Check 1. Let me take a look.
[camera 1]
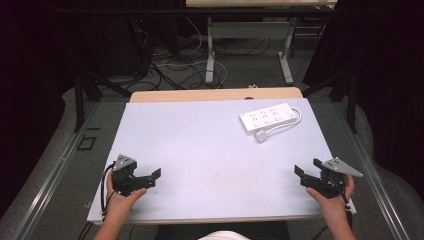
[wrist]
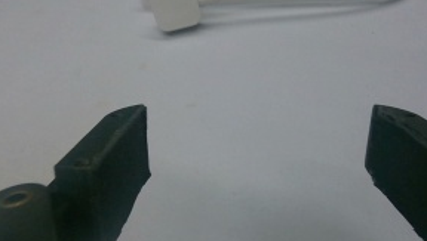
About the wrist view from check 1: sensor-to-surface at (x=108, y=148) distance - 74 millimeters.
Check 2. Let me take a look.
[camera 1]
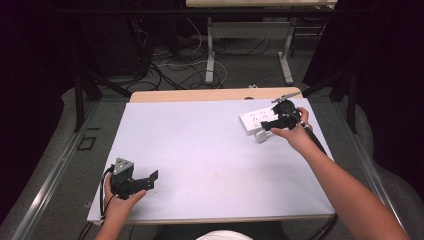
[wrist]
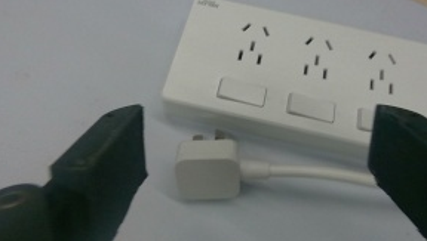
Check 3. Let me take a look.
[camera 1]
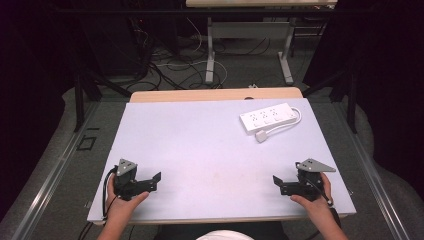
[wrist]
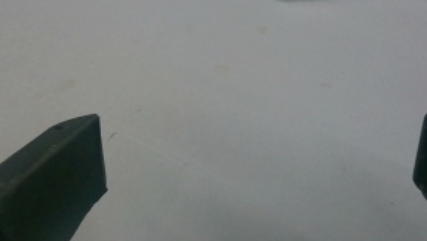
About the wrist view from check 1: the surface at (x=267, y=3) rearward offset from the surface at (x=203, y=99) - 75 millimeters.
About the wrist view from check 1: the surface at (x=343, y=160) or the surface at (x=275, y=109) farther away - The surface at (x=275, y=109).
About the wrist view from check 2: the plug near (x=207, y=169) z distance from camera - 176 millimeters.
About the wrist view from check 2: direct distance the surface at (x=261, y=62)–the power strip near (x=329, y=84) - 46 millimeters.
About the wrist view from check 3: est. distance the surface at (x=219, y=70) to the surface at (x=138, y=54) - 54 millimeters.
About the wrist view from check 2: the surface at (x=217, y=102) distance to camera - 198 millimeters.
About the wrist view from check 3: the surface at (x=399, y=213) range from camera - 129 millimeters.
